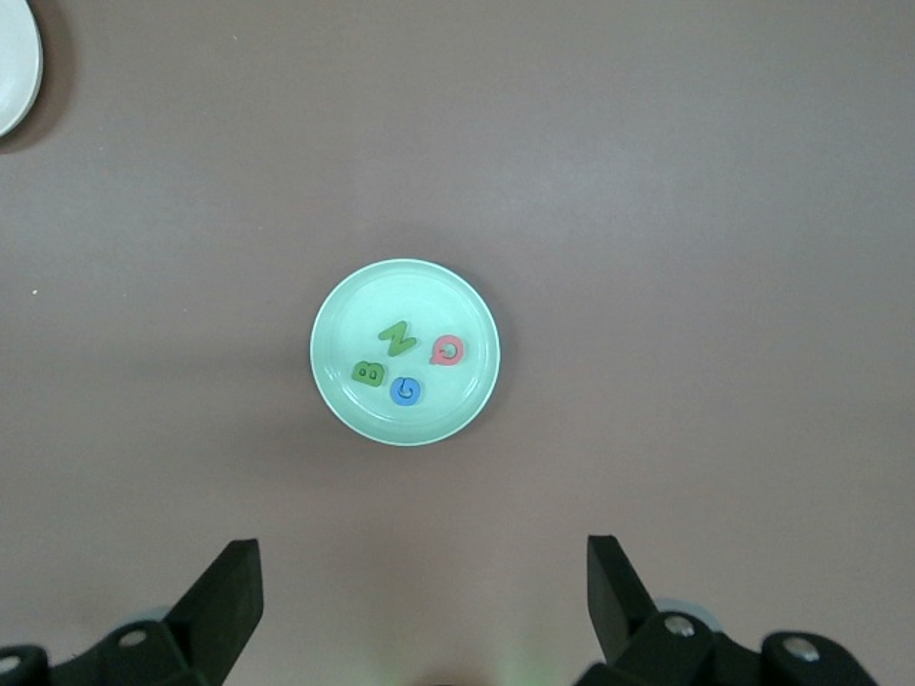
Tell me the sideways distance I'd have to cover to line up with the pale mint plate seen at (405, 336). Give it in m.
left 0.045 meters

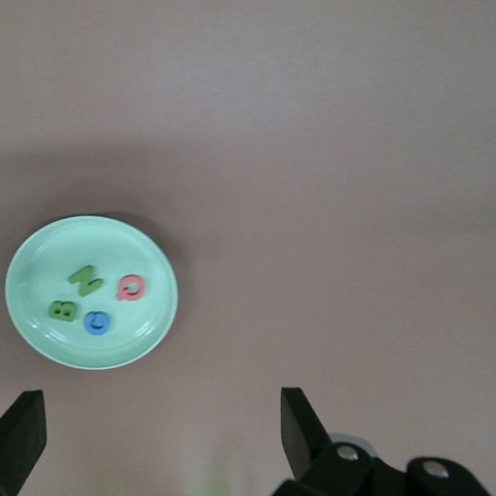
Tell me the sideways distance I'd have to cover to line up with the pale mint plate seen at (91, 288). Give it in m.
left 0.105 meters

